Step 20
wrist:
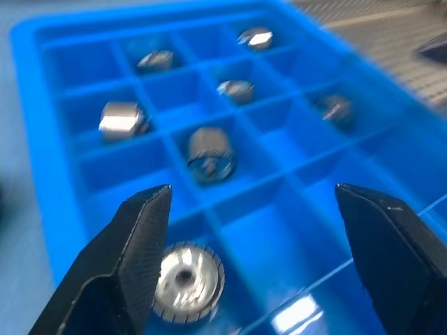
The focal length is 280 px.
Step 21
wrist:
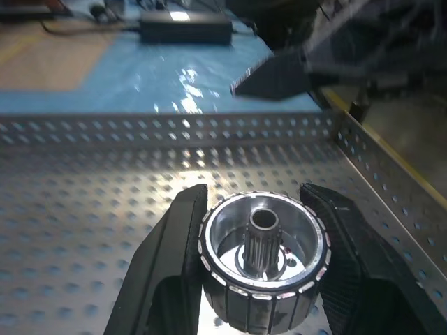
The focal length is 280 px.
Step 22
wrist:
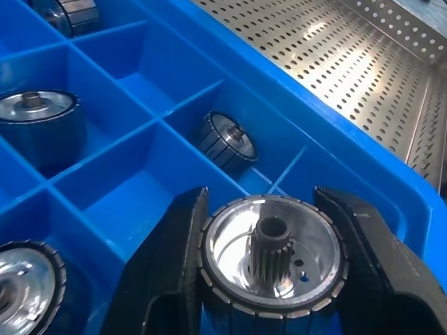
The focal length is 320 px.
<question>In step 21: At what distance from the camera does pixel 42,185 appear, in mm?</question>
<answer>223</answer>
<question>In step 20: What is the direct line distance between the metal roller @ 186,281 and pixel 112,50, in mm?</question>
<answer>179</answer>
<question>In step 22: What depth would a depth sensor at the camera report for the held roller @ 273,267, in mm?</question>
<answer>72</answer>
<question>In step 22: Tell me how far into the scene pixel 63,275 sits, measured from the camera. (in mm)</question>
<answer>99</answer>
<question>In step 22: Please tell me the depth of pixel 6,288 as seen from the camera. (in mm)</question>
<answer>92</answer>
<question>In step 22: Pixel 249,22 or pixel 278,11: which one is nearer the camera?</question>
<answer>pixel 249,22</answer>
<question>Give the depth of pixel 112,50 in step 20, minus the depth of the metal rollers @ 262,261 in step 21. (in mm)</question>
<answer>134</answer>
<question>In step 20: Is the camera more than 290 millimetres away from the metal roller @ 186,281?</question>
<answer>no</answer>
